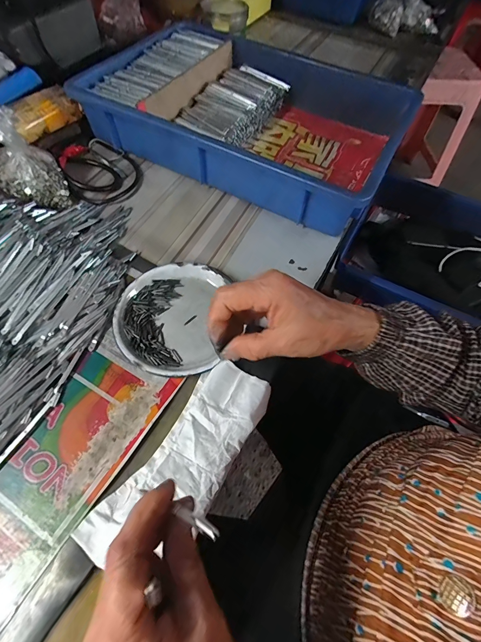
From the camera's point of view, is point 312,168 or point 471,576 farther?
point 312,168

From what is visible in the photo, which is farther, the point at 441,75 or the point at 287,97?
the point at 441,75

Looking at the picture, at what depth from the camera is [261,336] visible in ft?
0.836

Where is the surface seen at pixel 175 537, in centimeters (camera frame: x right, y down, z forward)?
(-3.6, 12.1, 18.0)

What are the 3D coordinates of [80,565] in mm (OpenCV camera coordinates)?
(-116, 177, 235)

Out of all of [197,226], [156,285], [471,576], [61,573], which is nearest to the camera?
[471,576]

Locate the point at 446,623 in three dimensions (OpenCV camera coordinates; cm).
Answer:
(12.1, 17.7, 18.9)

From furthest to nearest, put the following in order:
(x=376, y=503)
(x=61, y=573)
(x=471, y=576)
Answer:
(x=376, y=503) > (x=61, y=573) > (x=471, y=576)

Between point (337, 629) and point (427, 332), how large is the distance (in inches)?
9.72

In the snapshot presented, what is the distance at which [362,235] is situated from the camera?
589mm

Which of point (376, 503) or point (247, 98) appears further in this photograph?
point (247, 98)

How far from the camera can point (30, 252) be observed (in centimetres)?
32.7

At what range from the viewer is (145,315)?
0.341 meters

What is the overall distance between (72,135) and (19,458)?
0.461 m

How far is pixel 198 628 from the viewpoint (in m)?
0.155

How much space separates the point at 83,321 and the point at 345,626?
1.129 ft

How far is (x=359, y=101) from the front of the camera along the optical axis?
511mm

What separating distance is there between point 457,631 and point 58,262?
0.426 metres

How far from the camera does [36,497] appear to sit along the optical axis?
257 mm

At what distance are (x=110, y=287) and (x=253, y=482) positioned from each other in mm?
707

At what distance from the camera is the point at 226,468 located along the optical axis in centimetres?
26.9

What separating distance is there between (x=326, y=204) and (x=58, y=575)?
42.1 cm

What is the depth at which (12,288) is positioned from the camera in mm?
314
